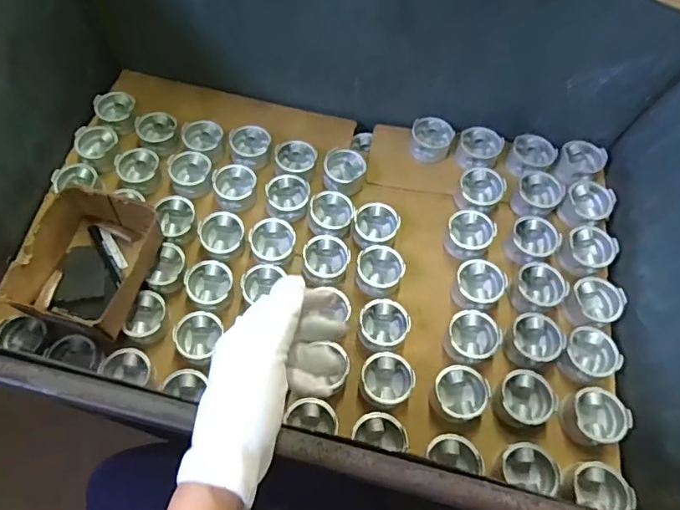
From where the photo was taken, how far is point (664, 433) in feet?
2.404

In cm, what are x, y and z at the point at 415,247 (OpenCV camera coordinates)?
(13.8, -1.5, 92.7)

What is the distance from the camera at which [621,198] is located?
0.917 meters

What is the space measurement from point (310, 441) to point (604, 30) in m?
0.755

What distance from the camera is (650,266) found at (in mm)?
828

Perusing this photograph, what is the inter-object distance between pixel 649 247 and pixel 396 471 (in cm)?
68.0

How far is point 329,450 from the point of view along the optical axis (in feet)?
1.194

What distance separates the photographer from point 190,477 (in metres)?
0.286

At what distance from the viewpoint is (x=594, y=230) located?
884 mm

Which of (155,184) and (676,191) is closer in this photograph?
(676,191)

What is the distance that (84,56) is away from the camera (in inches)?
37.12

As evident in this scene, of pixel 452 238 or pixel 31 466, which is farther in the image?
pixel 31 466

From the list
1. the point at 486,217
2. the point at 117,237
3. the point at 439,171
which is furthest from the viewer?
the point at 439,171

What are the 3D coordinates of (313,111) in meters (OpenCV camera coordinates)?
(-0.057, -0.301, 1.024)

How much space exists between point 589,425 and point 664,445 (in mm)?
92

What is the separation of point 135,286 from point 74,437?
0.506 meters

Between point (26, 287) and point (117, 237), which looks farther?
point (117, 237)

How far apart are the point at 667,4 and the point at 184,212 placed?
2.589 ft

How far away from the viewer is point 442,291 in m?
0.868

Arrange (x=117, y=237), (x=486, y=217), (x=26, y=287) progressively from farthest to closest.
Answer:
1. (x=486, y=217)
2. (x=117, y=237)
3. (x=26, y=287)

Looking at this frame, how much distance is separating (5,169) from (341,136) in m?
0.613

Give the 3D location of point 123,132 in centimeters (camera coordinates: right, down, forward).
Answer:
(-43.5, -24.6, 94.6)

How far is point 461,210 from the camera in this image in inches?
34.98
